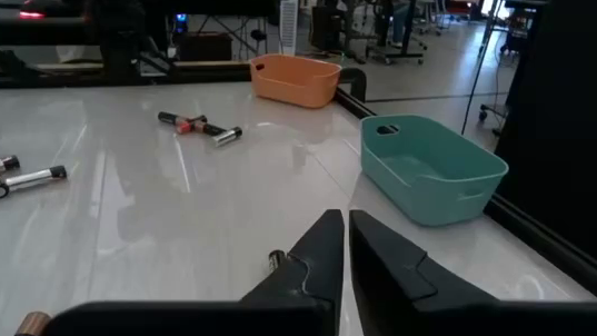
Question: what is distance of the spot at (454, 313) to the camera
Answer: 1.7 inches.

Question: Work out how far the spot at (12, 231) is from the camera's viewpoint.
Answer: 12.1 inches.

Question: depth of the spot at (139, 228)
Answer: 12.6 inches.

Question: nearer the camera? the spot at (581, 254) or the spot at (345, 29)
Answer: The spot at (581, 254).

